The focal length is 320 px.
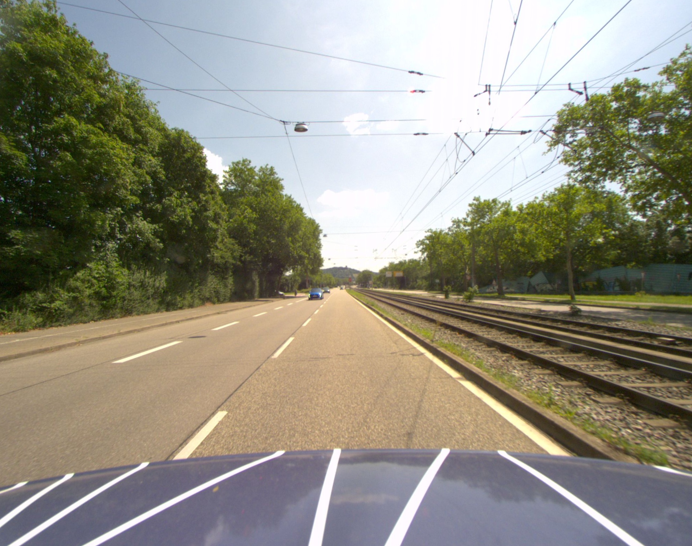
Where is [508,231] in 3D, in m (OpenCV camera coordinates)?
(17.05, -4.29, 34.51)

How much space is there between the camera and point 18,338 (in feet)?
35.6

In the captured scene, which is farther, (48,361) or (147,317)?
(147,317)

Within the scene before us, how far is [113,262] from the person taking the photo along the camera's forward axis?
656 inches

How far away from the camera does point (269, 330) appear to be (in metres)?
12.7

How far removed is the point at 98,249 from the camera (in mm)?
16766

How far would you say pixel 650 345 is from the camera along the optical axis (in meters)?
8.39

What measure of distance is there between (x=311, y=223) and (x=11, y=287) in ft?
148

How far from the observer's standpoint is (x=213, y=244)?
89.8 feet

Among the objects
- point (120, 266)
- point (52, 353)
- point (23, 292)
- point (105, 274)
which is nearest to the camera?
point (52, 353)

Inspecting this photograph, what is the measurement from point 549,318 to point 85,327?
67.7 ft

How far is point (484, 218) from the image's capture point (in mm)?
38283

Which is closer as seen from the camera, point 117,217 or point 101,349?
point 101,349

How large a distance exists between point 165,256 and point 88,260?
6.54 meters

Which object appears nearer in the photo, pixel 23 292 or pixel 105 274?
pixel 23 292

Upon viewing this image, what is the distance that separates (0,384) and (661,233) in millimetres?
64661

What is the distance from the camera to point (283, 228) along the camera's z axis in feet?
132

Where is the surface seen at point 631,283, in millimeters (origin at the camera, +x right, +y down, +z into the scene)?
(41767, 1641, 48179)

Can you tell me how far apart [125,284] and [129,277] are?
1.31 m

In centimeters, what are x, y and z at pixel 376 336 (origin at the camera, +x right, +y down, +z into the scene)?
(96, 207, 1037)

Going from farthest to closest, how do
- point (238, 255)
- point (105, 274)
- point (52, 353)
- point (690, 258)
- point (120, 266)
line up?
point (690, 258)
point (238, 255)
point (120, 266)
point (105, 274)
point (52, 353)

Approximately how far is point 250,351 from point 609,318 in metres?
15.9

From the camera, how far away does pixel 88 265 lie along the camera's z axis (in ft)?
49.8
